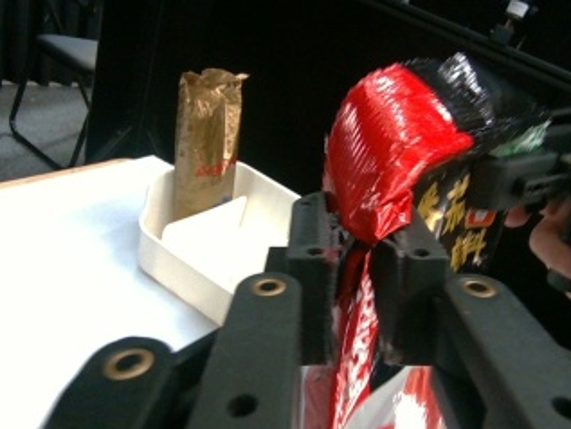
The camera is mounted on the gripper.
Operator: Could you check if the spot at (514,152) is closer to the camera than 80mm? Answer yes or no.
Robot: no
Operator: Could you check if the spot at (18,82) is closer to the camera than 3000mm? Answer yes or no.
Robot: yes
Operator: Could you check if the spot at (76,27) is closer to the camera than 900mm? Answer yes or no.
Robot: no
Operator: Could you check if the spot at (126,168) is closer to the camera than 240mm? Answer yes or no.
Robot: no
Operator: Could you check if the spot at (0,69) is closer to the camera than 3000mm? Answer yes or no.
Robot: yes
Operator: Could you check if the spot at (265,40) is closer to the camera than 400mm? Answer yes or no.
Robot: no
